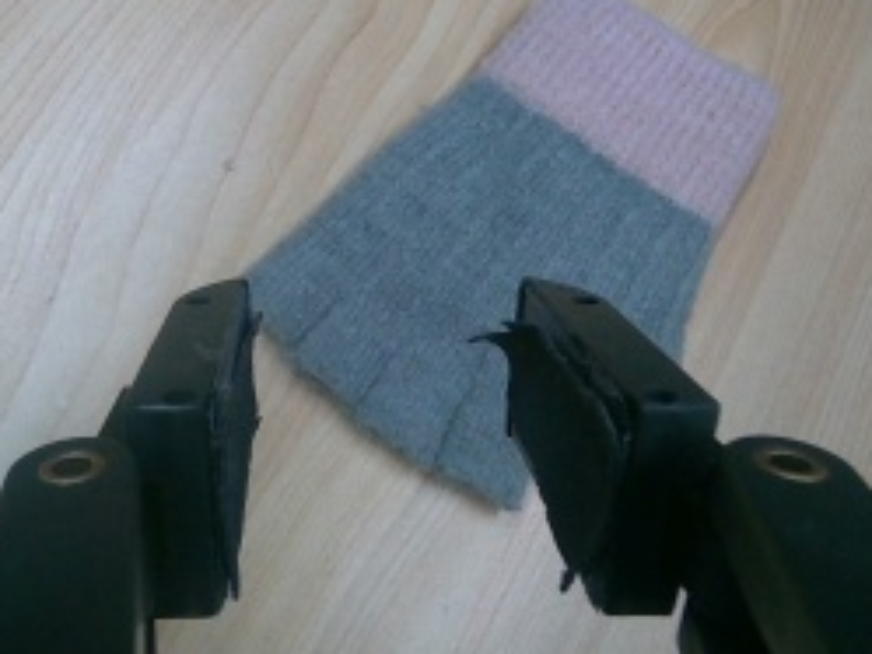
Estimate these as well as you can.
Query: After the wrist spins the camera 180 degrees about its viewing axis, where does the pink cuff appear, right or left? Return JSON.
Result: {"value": "left"}
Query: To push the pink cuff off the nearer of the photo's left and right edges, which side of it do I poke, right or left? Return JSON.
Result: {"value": "left"}
